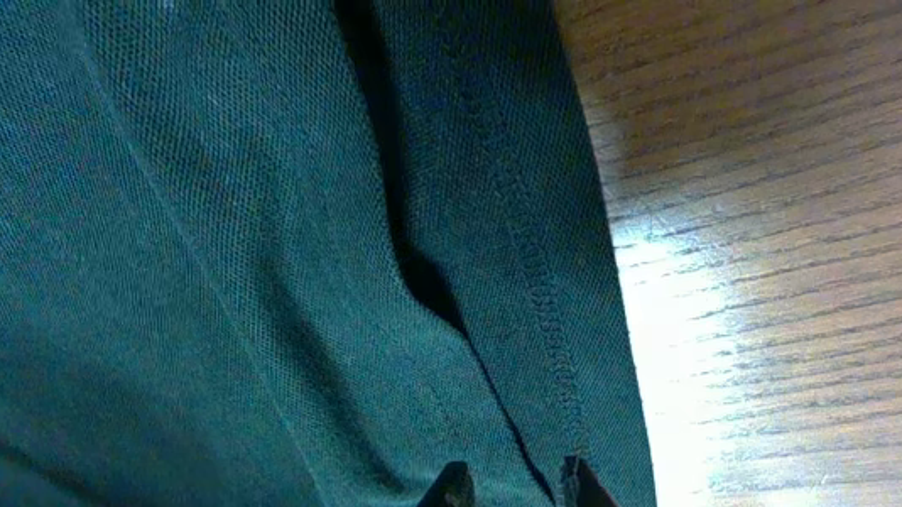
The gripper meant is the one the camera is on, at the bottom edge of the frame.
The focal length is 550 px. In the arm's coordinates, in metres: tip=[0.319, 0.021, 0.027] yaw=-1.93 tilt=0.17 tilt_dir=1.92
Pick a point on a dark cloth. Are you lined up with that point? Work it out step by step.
Dark cloth: pixel (301, 303)
Spot straight below the gripper: (533, 366)
Gap right in the picture ~ -0.052 m
Gap up in the picture ~ 0.014 m
Picture right, in the arm's axes = (cos(yaw), sin(yaw)) = (cos(-1.93), sin(-1.93)) = (-0.352, -0.936)
Picture up, in the arm's axes = (-sin(yaw), cos(yaw)) = (0.936, -0.352)
Move = gap right * picture right + gap up * picture up = -0.052 * (-0.352, -0.936) + 0.014 * (0.936, -0.352) = (0.031, 0.044) m
New position = tip + move = (0.319, 0.021) + (0.031, 0.044) = (0.350, 0.065) m
Distance to move = sqrt(0.031**2 + 0.044**2) = 0.054 m
Lined up (within 0.02 m)? 0.054 >= 0.02, so no
